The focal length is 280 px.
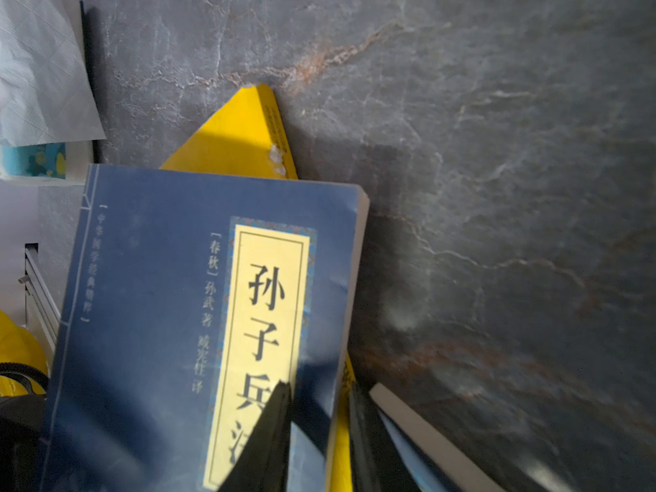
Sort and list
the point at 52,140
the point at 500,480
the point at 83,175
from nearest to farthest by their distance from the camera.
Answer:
the point at 500,480, the point at 52,140, the point at 83,175

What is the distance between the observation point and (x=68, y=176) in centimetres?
22.6

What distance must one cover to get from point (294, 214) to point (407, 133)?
4.6 cm

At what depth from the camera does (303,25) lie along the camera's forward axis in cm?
11.2

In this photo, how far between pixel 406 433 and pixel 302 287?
0.180ft

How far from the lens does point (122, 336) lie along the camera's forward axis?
0.12 metres

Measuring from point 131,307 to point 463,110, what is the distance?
0.464 feet

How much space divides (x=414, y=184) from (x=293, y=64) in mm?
72

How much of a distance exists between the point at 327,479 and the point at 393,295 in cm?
6.0

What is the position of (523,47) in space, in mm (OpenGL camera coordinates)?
(52, 50, -76)

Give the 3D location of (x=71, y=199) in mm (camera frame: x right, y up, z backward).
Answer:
(-282, 48, -298)

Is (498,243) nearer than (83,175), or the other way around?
(498,243)

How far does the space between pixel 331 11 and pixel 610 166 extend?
0.329 feet

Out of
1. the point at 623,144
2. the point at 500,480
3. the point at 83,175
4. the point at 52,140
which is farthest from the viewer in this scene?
the point at 83,175

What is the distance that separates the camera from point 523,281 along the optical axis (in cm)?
8.2

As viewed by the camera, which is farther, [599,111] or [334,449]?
[334,449]

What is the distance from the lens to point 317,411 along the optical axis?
91mm

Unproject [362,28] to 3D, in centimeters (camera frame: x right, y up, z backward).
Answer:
(1.2, 7.3, -9.9)

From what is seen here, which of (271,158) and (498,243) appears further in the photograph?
(271,158)

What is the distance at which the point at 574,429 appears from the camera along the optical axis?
8.0cm

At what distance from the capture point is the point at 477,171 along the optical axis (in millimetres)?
85

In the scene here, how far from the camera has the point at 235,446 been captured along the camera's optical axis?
0.10 meters

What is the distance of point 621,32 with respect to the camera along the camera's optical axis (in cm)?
6.6
